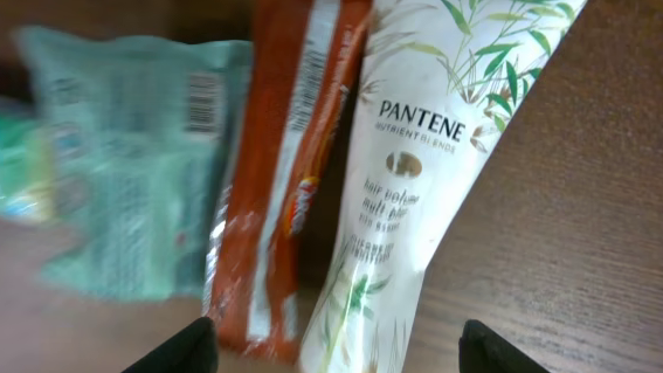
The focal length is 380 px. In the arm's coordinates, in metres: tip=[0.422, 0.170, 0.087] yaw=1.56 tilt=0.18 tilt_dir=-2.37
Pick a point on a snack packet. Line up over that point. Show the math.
Snack packet: pixel (310, 23)
Where the gripper would land: (355, 245)
Error right in the picture ≈ -0.021 m
Error up in the picture ≈ 0.083 m
Picture right, in the arm's axes = (cos(yaw), sin(yaw)) = (cos(1.56), sin(1.56)) = (0.011, 1.000)
Picture up, in the arm's axes = (-sin(yaw), cos(yaw)) = (-1.000, 0.011)
Move = error right × picture right + error up × picture up = -0.021 × (0.011, 1.000) + 0.083 × (-1.000, 0.011) = (-0.083, -0.020) m
Target = tip + move = (0.422, 0.170) + (-0.083, -0.020) = (0.339, 0.150) m
Distance to move = √((-0.083)² + (-0.020)²) = 0.085 m
Lined up before moving (within 0.02 m)? 0.085 ≥ 0.02, so no
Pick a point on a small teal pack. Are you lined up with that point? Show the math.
Small teal pack: pixel (142, 95)
Where the gripper would land: (355, 245)
Error right in the picture ≈ -0.082 m
Error up in the picture ≈ 0.056 m
Picture right, in the arm's axes = (cos(yaw), sin(yaw)) = (cos(1.56), sin(1.56)) = (0.011, 1.000)
Picture up, in the arm's axes = (-sin(yaw), cos(yaw)) = (-1.000, 0.011)
Move = error right × picture right + error up × picture up = -0.082 × (0.011, 1.000) + 0.056 × (-1.000, 0.011) = (-0.057, -0.081) m
Target = tip + move = (0.422, 0.170) + (-0.057, -0.081) = (0.365, 0.089) m
Distance to move = √((-0.057)² + (-0.081)²) = 0.099 m
Lined up (within 0.02 m)? 0.099 ≥ 0.02, so no
